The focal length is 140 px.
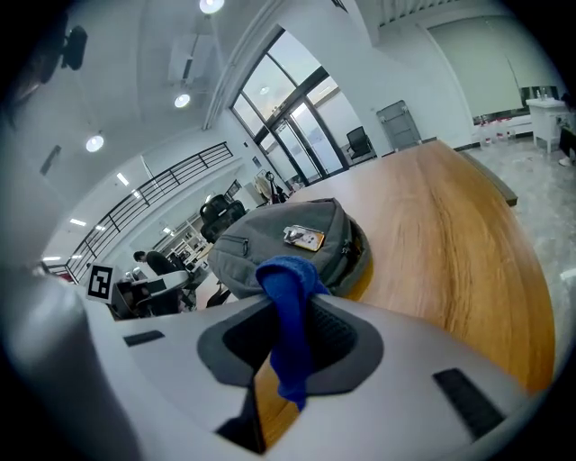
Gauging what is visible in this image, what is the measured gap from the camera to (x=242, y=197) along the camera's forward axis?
5857 millimetres

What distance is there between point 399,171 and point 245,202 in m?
6.104

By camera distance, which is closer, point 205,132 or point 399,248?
point 399,248

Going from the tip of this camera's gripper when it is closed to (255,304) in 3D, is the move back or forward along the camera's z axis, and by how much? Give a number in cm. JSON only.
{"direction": "back", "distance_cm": 2.4}

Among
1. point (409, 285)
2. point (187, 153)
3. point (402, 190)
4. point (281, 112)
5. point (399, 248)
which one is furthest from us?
point (187, 153)

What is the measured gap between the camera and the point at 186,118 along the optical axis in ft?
11.645

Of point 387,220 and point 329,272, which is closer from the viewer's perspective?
point 329,272

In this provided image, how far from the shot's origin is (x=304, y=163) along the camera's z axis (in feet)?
14.296

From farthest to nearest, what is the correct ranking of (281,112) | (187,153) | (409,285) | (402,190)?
(187,153), (281,112), (402,190), (409,285)

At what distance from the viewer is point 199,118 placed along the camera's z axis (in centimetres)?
396.9

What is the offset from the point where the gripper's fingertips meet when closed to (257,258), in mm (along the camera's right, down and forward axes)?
(-47, 4, 122)

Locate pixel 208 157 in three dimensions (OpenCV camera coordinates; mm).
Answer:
(-3218, -2740, 4618)

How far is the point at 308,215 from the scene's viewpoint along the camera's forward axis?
0.292 metres

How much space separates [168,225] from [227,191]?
2.928m

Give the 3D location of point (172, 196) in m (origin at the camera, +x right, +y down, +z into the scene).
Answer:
(-3.886, -0.971, 3.658)

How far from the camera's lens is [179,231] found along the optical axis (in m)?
4.329

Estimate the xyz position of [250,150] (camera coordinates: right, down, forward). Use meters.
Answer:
(-1.473, -2.872, 4.717)

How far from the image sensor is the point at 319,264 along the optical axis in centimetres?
19.5

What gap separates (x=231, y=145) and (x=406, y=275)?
21.257ft

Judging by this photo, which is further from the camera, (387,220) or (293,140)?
(293,140)

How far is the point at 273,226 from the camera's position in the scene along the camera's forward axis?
29.5cm

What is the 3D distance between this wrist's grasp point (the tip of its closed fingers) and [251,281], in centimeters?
12.2

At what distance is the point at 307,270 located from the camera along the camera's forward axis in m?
0.103

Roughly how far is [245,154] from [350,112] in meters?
4.043

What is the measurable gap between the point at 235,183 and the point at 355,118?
5209 mm

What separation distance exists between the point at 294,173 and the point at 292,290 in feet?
16.931

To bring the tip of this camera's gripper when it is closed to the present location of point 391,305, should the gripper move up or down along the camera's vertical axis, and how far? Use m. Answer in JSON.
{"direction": "down", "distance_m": 0.047}
